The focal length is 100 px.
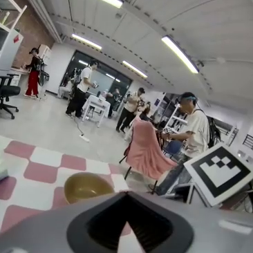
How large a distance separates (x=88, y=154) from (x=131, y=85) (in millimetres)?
4449

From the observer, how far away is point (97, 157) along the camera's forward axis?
156.1 cm

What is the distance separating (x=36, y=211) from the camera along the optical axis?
116 millimetres

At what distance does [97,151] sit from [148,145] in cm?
99.1

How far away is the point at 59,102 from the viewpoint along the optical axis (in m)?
3.618

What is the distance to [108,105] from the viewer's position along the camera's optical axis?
116.54 inches

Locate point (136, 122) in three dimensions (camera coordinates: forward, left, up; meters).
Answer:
(1.265, -0.122, 0.056)

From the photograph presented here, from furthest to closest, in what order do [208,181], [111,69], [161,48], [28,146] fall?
[111,69] → [161,48] → [28,146] → [208,181]

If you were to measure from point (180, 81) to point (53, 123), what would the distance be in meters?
4.425

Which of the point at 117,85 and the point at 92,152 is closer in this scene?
the point at 92,152

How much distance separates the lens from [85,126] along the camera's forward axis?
2620 mm

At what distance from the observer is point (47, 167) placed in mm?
226

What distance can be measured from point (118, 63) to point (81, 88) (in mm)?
3137

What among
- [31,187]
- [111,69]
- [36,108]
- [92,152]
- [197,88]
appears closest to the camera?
[31,187]

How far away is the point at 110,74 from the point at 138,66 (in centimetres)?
138.0

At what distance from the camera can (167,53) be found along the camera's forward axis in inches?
105.08

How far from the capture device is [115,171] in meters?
0.369

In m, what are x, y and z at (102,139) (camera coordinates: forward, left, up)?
(2.334, 0.549, -0.288)

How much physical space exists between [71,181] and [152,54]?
3.959 m

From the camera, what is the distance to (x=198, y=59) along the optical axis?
212.7 cm

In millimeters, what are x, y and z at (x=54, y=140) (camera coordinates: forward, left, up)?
(1387, 1108, -190)

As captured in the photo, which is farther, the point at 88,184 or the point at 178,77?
the point at 178,77

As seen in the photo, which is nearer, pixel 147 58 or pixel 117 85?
pixel 147 58
